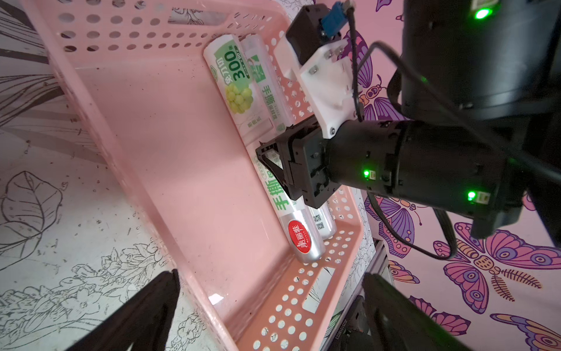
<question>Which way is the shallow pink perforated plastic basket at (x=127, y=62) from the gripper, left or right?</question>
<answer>left</answer>
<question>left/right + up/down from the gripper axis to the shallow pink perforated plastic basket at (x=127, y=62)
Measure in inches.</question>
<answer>5.5 left, 3.6 up</answer>
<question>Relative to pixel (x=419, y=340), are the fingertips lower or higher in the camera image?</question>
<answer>higher</answer>
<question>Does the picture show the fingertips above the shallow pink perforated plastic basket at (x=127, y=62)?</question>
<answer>no</answer>
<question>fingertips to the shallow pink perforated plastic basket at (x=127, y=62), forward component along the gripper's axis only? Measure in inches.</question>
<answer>6.0</answer>
